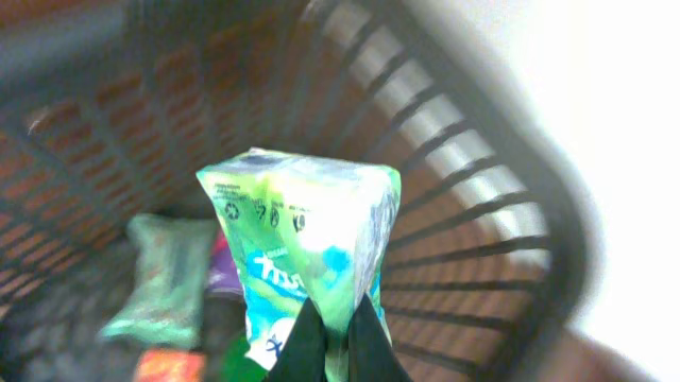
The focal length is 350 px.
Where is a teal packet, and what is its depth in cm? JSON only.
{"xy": [156, 318], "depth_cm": 31.0}
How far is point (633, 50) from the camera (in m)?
0.32
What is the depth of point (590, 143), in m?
0.39
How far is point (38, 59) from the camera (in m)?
0.17
